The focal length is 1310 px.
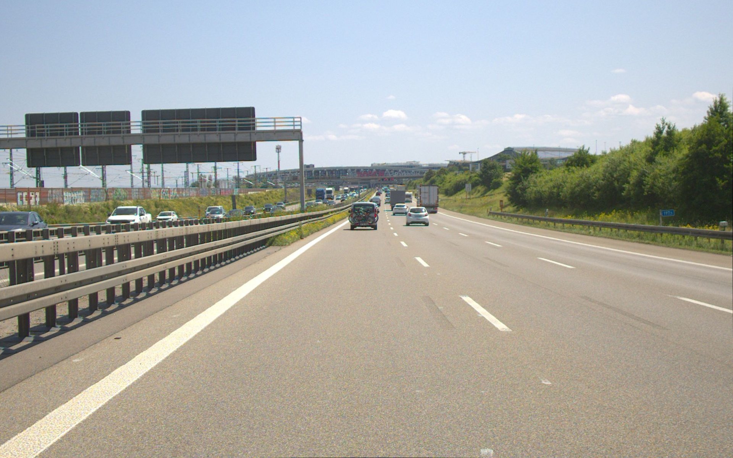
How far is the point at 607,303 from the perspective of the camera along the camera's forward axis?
2098 cm

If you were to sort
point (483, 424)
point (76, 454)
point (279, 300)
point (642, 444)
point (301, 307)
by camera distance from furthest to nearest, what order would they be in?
point (279, 300) → point (301, 307) → point (483, 424) → point (642, 444) → point (76, 454)

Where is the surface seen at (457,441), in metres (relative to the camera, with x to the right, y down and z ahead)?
(0.62, 1.42, 8.64)

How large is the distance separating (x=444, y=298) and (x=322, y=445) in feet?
44.7

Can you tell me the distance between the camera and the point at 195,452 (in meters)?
8.21

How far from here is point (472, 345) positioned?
14.7 meters

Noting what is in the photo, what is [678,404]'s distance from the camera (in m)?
10.3

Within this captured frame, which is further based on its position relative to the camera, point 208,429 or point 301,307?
point 301,307

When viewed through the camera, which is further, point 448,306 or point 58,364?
point 448,306

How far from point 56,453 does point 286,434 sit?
1538 millimetres

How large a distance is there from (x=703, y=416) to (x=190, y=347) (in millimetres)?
6317

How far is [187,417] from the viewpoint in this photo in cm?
952

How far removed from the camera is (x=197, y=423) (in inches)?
365

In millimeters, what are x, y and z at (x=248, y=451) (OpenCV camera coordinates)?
(-729, 1422, 8228)

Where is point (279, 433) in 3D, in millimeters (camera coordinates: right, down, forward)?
(-578, 1420, 8968)

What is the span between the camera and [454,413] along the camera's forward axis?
32.1ft

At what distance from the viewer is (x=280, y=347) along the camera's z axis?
14.3 m

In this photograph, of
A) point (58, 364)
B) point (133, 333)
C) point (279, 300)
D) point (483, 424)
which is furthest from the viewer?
point (279, 300)

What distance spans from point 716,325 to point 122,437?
10.7m

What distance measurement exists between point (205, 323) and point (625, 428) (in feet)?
29.6

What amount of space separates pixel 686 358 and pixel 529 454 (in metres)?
5.72

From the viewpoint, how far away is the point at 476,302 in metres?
21.3

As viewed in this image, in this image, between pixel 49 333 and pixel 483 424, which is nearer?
pixel 483 424
